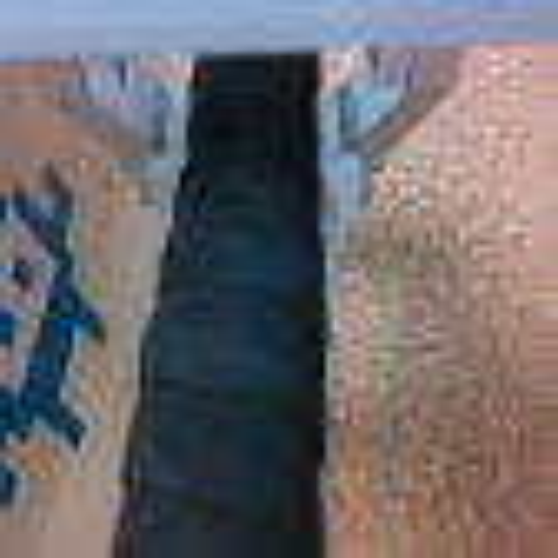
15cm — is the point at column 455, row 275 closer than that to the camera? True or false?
false
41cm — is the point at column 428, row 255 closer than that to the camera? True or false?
true
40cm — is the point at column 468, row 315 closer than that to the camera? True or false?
true
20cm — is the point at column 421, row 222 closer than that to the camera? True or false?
false
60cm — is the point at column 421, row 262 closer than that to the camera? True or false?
true
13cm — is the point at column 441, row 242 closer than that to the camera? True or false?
false
